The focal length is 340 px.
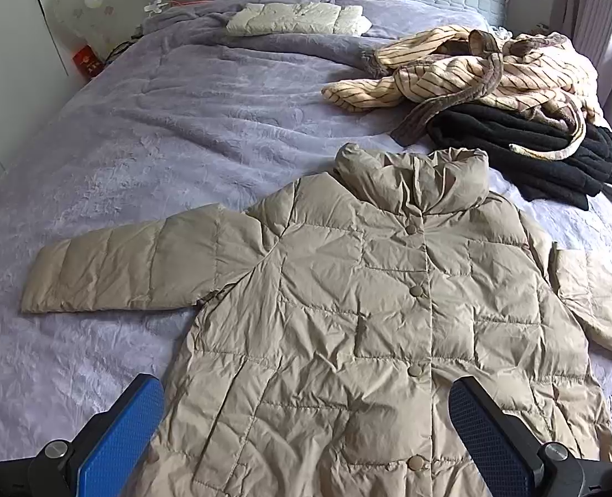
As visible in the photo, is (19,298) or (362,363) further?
(19,298)

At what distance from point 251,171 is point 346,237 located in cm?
24.1

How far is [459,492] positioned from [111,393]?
0.421 m

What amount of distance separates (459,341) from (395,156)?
0.313 meters

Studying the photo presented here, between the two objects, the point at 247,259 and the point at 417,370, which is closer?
the point at 417,370

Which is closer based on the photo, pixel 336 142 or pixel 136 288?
pixel 136 288

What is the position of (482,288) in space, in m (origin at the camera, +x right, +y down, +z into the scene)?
(0.234, 0.049, 0.407)

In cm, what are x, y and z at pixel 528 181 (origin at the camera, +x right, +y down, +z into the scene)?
(41.2, -13.3, 53.2)

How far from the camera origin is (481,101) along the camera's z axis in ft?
1.803

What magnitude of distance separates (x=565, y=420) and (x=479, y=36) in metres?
0.782

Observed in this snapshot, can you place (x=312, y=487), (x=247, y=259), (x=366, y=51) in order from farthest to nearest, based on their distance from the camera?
(x=366, y=51), (x=247, y=259), (x=312, y=487)

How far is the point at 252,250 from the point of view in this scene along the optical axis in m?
0.458

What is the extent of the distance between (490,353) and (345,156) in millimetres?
348

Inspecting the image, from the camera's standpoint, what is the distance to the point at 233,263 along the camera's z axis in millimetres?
445

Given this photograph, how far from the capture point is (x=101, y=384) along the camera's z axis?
368 mm

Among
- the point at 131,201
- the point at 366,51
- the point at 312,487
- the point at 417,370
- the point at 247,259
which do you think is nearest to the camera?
the point at 312,487

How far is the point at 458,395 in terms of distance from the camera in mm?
95

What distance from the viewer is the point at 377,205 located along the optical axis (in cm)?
48.9

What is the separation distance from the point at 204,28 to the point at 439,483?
152.2 cm

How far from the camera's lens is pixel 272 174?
23.43 inches

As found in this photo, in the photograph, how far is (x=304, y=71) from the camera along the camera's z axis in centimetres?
88.4

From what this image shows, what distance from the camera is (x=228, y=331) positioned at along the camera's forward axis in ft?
1.292

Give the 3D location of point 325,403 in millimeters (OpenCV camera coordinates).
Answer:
(20, 156, 319)
